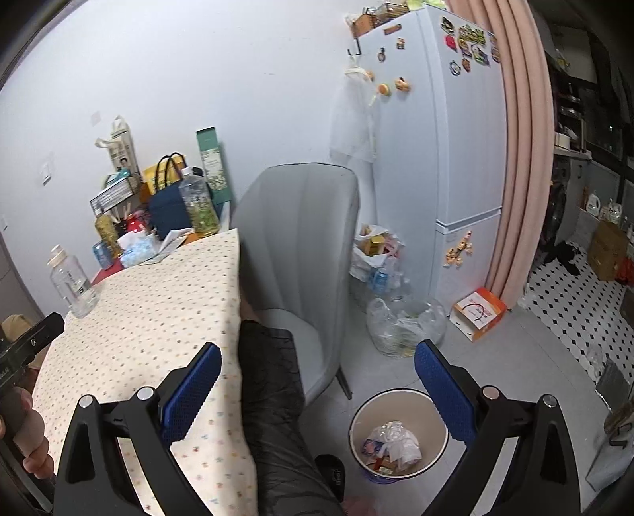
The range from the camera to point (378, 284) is 43.0 inches.
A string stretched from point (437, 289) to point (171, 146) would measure 54.2 inches.
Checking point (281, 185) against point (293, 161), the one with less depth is point (281, 185).
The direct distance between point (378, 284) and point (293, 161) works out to 27.9 inches.
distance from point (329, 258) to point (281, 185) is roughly 12.2 inches
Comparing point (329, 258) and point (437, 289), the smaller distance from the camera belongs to point (329, 258).
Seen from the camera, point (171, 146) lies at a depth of 35.4 inches.
